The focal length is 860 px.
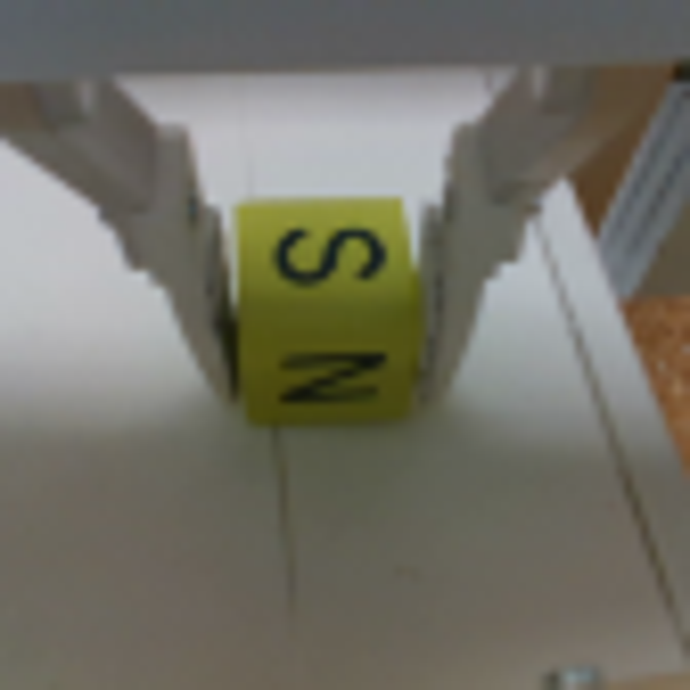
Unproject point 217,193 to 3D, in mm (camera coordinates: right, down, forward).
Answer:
(-33, -37, 208)

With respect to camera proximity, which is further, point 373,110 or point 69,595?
point 373,110

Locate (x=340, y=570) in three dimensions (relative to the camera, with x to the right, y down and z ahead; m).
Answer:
(-0.002, 0.043, 0.163)

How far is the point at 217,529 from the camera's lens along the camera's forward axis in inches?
6.54

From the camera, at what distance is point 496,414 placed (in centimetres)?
18.5

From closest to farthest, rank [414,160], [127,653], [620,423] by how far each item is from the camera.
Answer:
[127,653]
[620,423]
[414,160]

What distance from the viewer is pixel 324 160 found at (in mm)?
218

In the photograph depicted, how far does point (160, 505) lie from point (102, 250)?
66 mm

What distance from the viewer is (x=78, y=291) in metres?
0.195

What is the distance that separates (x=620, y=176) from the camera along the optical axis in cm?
47.3

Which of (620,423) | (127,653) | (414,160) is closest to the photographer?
(127,653)

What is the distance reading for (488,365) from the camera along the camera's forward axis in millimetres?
192

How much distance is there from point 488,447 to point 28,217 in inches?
4.71

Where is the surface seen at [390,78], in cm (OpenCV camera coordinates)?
(1.0, -7.4, 23.8)

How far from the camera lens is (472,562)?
16.6 centimetres

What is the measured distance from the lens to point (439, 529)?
0.557ft

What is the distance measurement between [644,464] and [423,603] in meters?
0.056

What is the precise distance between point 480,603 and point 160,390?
0.078 meters

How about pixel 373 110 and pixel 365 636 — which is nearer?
pixel 365 636

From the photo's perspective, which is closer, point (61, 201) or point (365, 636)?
point (365, 636)

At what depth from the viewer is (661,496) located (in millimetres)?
176

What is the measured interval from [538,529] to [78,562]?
0.288ft
